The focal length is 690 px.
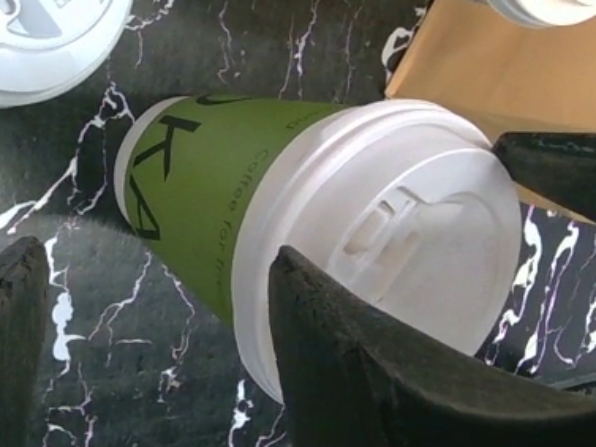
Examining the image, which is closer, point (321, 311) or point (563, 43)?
point (321, 311)

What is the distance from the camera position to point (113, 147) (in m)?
0.249

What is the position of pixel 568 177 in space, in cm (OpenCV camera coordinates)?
(6.4, -1.2, 18.0)

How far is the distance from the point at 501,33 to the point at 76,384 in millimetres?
230

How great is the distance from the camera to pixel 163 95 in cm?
25.6

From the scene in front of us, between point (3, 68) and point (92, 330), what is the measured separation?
0.117 metres

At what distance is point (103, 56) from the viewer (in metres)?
0.222

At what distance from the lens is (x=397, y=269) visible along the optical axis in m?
0.178

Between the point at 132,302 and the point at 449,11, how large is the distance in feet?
0.647

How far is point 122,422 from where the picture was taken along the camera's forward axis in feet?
0.956

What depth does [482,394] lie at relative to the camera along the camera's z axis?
73mm

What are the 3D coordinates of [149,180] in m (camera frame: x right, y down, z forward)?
(-0.049, -0.014, 0.219)

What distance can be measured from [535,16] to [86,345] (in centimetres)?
19.5

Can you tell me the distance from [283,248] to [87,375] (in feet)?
0.542

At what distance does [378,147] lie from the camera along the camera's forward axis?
6.51 inches

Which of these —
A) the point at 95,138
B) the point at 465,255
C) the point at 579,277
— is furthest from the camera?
the point at 579,277

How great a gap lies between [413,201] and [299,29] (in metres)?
0.145

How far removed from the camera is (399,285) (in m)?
0.182

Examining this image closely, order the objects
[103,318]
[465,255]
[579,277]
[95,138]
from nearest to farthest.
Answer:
[465,255], [95,138], [103,318], [579,277]

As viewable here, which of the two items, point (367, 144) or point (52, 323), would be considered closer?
point (367, 144)

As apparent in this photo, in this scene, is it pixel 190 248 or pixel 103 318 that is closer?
pixel 190 248

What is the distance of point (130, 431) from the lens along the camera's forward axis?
0.296m

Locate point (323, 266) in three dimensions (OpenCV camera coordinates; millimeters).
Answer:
(5, 9, 160)
